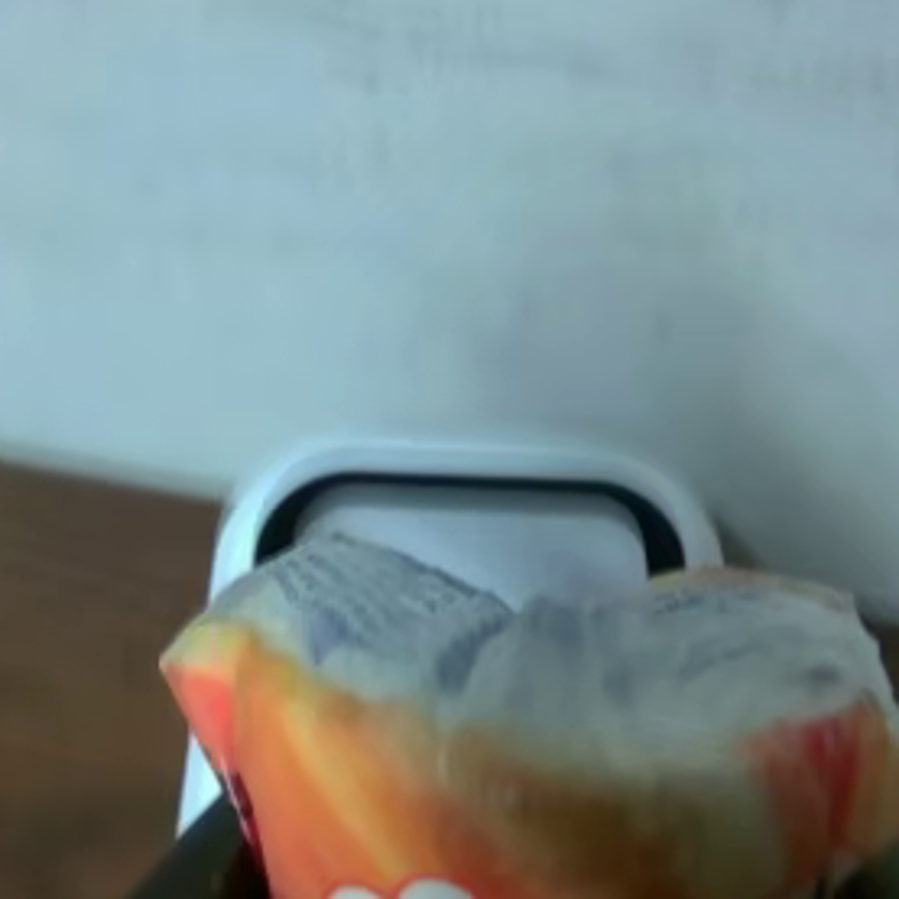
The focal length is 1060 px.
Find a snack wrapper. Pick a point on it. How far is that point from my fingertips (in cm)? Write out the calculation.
Where the fingertips would meet: at (510, 853), depth ≈ 9.5 cm
Snack wrapper: at (563, 793), depth ≈ 6.4 cm
Ahead = object depth - fingertip depth = 6.4 - 9.5 = -3.1 cm
Right of the fingertips ≈ 0.3 cm
Down from the fingertips ≈ -1.5 cm
Straight-line distance = √(ahead² + right² + down²) = √((-3.1)² + 0.3² + (-1.5)²) = 3.5 cm
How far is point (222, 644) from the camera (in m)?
0.075
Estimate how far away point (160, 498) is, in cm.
29.6
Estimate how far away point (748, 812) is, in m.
0.066
